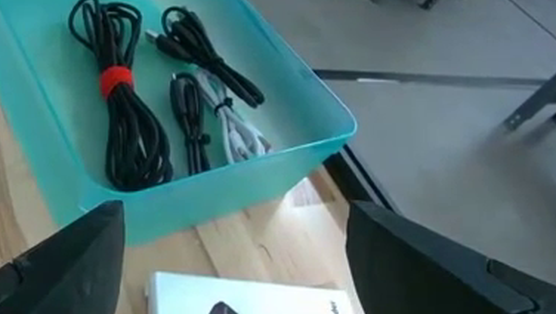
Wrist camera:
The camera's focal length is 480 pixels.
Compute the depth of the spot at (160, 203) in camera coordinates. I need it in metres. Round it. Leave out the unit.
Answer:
0.21
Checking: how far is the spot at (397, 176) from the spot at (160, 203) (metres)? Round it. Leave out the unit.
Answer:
1.90
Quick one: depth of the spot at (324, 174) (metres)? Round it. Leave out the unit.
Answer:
0.37
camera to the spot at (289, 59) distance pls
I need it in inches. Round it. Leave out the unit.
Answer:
13
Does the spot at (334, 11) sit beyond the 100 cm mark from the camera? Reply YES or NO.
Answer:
YES
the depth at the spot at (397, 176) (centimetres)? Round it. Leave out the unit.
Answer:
204
